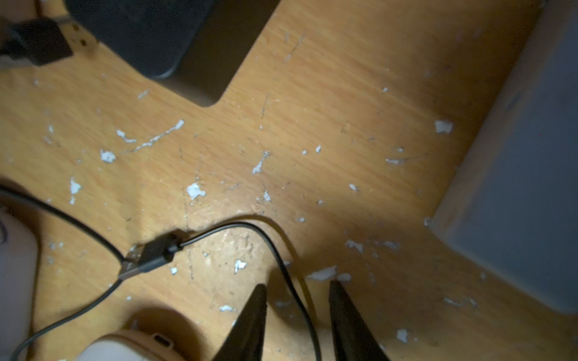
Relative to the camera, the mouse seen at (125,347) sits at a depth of 3.6 inches.
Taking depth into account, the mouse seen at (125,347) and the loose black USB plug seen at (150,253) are 1.5 inches apart.
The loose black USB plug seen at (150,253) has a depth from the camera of 3.9 inches.
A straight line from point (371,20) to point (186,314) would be 6.3 inches long.
